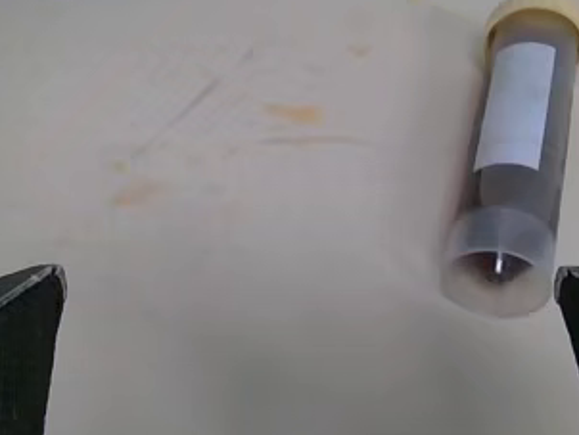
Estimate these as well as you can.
<question>I want to know how far the spot at pixel (397, 374) is from the camera. Give it in centimetres. No need to be exact.</question>
<answer>about 18 cm</answer>
<question>How far away does the spot at pixel (370, 322) sit from the point where this was shot (centimetres)? No need to be exact.</question>
<answer>about 20 cm</answer>
<question>Given the spot at pixel (390, 160) and the spot at pixel (533, 181), return the one closer to the camera.</question>
<answer>the spot at pixel (533, 181)</answer>
<question>Quick check: how far is the spot at pixel (135, 98) from the spot at pixel (370, 322) (centimetres)? No need to be exact.</question>
<answer>about 12 cm</answer>
